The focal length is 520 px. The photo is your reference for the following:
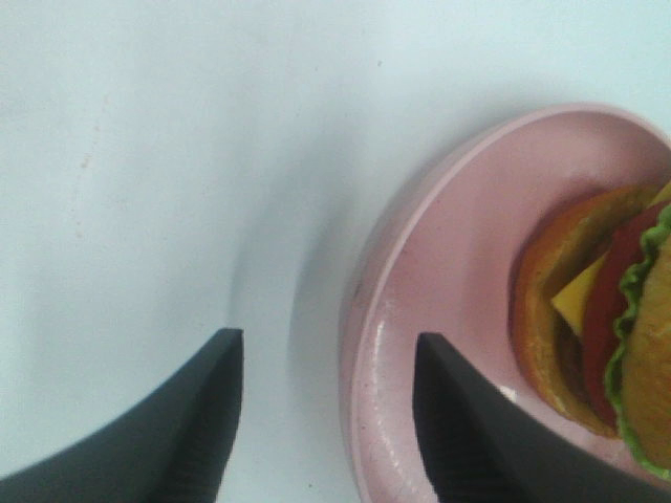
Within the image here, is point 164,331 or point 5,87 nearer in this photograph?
point 5,87

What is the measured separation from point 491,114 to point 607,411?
0.124m

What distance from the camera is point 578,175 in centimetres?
22.9

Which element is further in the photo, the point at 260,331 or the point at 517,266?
the point at 517,266

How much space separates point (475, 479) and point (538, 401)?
16.2cm

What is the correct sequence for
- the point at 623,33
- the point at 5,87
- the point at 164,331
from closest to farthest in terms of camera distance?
the point at 5,87 < the point at 164,331 < the point at 623,33

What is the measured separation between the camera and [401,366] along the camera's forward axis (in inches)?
8.15

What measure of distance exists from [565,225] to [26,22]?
20.2cm

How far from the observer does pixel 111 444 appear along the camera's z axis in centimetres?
7.1

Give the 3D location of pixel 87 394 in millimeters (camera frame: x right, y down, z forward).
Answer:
(-79, 52, 168)

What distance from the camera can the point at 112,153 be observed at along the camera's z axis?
16.6cm

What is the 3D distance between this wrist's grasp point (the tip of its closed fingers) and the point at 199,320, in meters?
0.077

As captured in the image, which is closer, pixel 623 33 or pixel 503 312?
pixel 503 312

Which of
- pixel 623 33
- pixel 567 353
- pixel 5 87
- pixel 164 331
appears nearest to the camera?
pixel 5 87

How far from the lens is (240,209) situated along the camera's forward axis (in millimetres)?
184

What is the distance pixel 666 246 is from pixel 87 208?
0.616 ft

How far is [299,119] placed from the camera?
0.626 ft

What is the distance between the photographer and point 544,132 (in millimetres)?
212

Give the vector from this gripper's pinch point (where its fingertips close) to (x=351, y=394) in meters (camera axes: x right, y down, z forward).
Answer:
(0.006, 0.027, 0.070)

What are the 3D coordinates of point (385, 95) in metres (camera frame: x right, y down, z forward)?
(0.019, -0.053, 0.205)

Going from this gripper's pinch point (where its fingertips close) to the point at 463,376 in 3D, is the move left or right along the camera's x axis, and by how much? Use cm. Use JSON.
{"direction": "right", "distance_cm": 2.4}

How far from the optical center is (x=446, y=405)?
0.340 feet

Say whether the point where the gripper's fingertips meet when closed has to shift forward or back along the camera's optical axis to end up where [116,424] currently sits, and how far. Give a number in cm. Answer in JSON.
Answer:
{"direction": "back", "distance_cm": 4.4}

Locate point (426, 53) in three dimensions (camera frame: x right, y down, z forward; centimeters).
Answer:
(3.6, -7.2, 21.1)

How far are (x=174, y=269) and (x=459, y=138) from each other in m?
0.126

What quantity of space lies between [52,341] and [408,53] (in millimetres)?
162

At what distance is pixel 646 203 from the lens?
210mm
